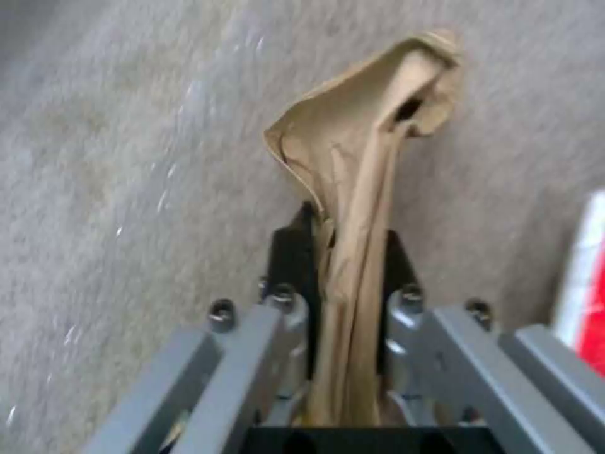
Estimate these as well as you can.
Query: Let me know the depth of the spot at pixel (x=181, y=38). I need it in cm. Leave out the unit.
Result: 25
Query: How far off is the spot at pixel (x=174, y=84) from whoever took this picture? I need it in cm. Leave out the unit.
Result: 23
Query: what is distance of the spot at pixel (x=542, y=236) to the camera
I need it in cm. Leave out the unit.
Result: 15
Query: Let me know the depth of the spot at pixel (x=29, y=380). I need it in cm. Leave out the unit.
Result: 19
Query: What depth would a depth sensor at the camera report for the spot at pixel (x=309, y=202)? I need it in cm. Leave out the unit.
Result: 13
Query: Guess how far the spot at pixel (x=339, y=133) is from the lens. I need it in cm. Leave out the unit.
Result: 13
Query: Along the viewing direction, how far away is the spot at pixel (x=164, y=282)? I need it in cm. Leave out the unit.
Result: 19
